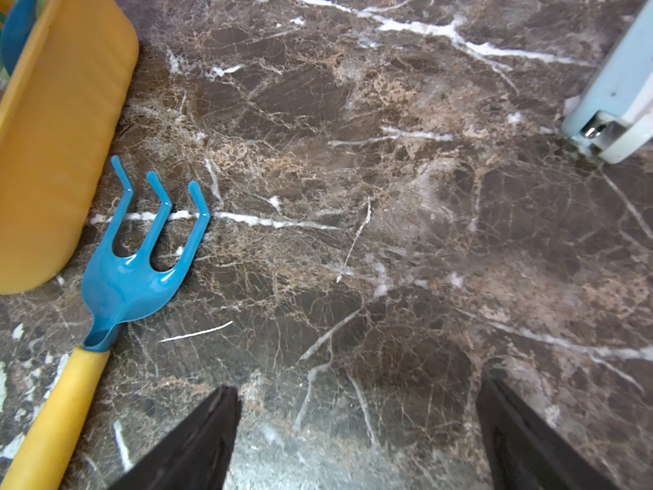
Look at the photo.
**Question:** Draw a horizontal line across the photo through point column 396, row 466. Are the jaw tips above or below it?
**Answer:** The jaw tips appear above point column 396, row 466 in the photo.

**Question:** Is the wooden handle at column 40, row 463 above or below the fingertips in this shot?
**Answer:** In the shot, the wooden handle at column 40, row 463 is below the fingertips.

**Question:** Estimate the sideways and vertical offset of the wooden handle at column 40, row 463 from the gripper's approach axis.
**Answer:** Shift 17.5 centimeters left and 7.8 centimeters down.

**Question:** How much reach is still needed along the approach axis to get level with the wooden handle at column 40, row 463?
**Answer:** 2.1 centimeters from the fingertips.

